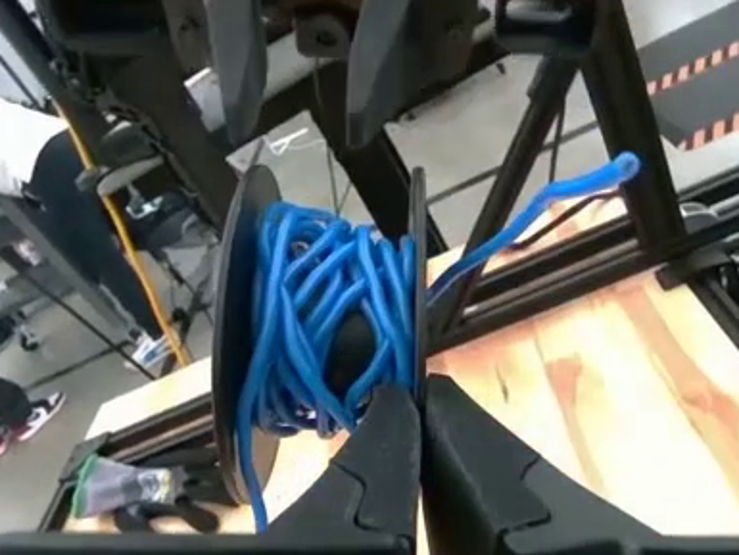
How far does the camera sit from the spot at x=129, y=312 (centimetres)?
286
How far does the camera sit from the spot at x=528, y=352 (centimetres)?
60
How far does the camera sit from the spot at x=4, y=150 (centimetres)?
226
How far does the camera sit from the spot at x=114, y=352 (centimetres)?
303
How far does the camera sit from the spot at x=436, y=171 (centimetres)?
286
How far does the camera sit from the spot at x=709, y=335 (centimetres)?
51
